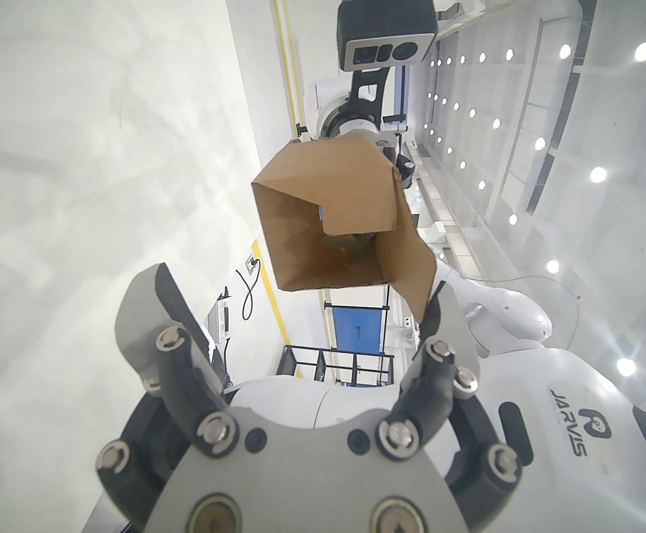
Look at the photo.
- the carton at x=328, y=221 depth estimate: 0.123 m
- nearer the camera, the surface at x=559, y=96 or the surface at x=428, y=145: the surface at x=559, y=96
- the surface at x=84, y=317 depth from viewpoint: 0.230 m
